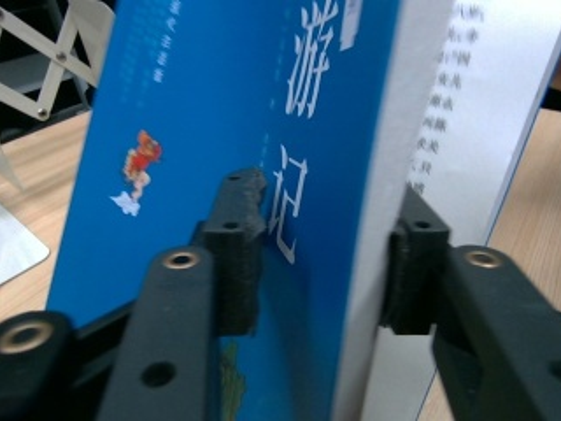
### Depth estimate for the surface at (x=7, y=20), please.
Roughly 341 mm from the viewpoint.

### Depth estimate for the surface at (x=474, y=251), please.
Roughly 77 mm from the viewpoint.

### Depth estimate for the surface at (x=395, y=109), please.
Roughly 73 mm from the viewpoint.

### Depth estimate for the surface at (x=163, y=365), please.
Roughly 53 mm from the viewpoint.

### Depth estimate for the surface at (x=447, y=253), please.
Roughly 77 mm from the viewpoint.

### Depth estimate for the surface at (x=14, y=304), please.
Roughly 264 mm from the viewpoint.

